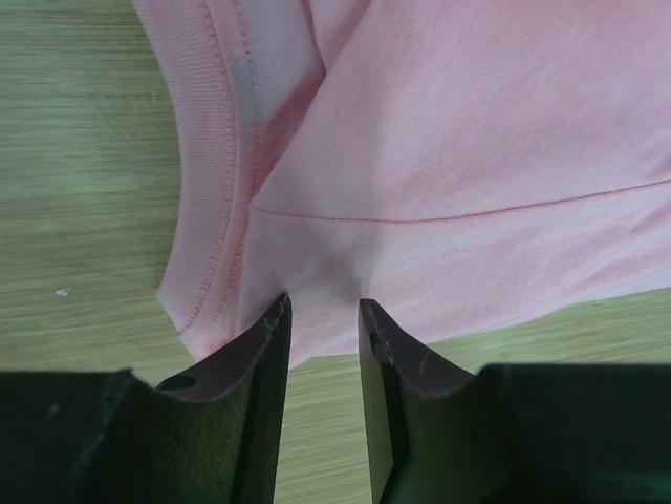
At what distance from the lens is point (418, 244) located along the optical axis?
14.1cm

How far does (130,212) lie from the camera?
0.12 m

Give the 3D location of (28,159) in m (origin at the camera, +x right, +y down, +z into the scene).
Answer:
(-0.081, -0.025, 0.107)

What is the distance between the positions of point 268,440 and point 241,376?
0.065ft

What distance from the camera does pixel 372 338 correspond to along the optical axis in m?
0.10

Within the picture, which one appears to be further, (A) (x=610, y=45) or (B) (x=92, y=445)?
(A) (x=610, y=45)

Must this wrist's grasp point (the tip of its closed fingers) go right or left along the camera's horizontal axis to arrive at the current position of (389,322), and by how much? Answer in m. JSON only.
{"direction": "right", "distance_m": 0.018}

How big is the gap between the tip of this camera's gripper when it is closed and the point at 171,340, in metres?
0.07

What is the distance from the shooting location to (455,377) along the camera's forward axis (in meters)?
0.08

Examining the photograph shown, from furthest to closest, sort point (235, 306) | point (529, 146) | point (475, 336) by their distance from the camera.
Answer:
point (475, 336) → point (235, 306) → point (529, 146)

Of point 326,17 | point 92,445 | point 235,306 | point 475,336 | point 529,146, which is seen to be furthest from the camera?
point 475,336

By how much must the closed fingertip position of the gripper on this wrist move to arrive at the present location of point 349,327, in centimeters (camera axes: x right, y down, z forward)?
(0.9, 1.1, 1.8)

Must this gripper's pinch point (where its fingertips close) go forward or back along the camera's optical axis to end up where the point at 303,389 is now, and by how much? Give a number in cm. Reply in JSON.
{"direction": "forward", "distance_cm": 5.5}

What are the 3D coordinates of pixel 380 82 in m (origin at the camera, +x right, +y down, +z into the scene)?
(0.011, -0.044, 0.105)

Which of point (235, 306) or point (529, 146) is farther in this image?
point (235, 306)

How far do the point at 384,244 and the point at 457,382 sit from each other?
0.07m

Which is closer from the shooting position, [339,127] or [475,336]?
[339,127]

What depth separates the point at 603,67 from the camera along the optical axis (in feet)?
0.39

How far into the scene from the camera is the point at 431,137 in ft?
0.39

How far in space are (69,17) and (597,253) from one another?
188mm

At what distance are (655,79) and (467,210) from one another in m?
0.07

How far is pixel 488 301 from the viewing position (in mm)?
169

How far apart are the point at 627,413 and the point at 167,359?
168 mm

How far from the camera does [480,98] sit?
4.52 inches

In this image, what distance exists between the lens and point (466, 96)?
11.3 centimetres

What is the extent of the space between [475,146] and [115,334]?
14.3cm

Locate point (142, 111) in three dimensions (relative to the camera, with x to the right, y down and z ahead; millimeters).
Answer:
(-51, -37, 107)
